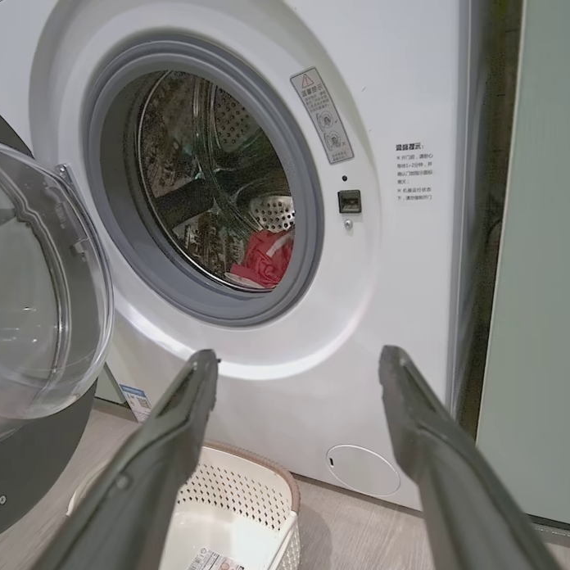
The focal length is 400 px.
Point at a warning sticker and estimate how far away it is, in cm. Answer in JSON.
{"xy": [308, 83], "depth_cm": 34.2}
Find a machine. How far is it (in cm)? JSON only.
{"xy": [220, 142], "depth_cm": 74.7}
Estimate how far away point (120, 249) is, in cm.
56.6
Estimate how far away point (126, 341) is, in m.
0.670
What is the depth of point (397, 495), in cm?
57.9
